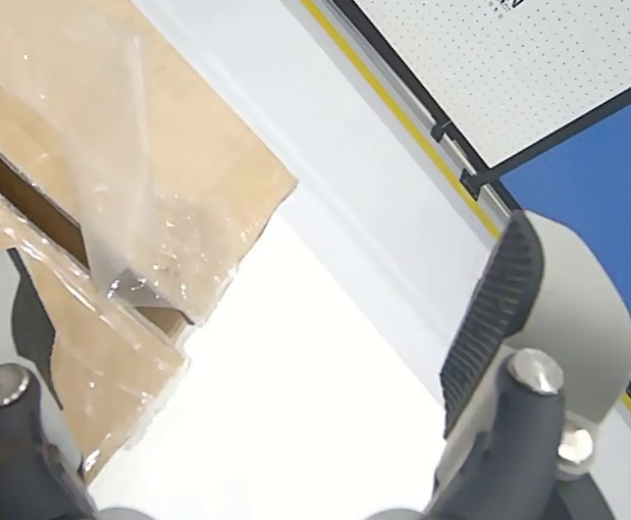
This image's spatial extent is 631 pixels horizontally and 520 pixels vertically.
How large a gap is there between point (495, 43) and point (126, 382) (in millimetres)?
2309

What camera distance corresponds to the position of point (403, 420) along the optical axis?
46.3 cm

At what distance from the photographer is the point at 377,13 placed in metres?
2.202

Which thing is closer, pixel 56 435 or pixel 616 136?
pixel 56 435

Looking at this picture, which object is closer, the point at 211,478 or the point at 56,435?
the point at 56,435

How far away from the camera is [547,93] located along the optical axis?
2.112 meters

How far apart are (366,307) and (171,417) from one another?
1207 mm

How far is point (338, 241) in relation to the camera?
154.4 cm

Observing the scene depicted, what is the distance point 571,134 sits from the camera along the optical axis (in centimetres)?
217.2

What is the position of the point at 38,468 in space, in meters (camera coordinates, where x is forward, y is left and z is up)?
(0.066, 0.038, -0.028)

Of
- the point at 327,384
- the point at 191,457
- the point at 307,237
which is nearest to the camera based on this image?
the point at 191,457

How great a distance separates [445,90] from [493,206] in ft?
1.966

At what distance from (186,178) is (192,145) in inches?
0.71

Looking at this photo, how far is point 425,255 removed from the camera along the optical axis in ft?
6.013

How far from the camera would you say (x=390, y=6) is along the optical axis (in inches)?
85.08

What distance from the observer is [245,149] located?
0.692 feet

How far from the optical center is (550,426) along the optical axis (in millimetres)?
73

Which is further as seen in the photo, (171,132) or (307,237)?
(307,237)

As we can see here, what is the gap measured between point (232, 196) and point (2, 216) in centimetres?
8.3

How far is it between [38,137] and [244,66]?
5.088 ft

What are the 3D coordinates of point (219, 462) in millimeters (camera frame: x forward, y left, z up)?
(336, 66, -135)

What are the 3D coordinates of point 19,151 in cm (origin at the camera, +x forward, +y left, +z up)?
(13.6, 8.8, 3.0)

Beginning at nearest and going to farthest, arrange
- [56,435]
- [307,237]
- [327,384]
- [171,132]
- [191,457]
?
1. [56,435]
2. [171,132]
3. [191,457]
4. [327,384]
5. [307,237]
